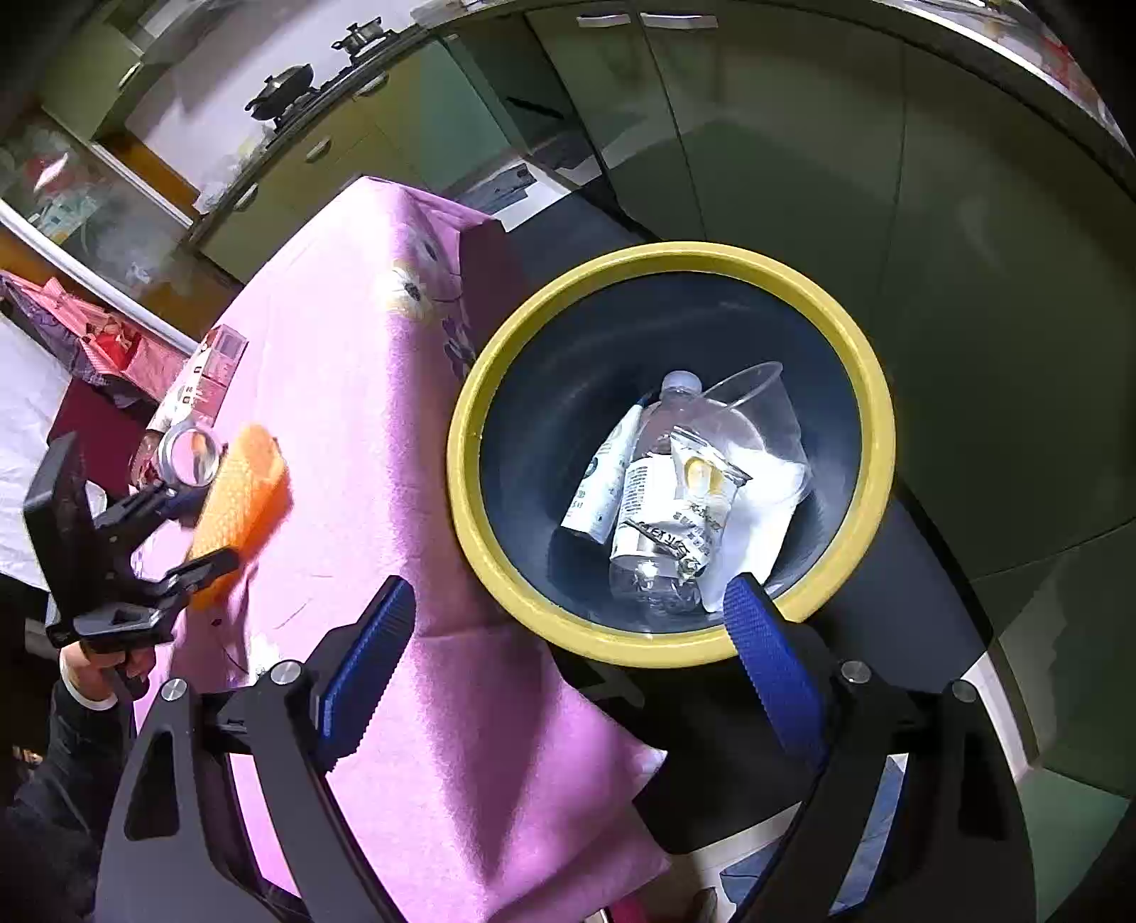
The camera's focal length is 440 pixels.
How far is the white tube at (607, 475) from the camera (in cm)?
34.2
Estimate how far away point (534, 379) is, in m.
0.284
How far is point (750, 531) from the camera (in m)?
0.276
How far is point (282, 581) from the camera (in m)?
0.207
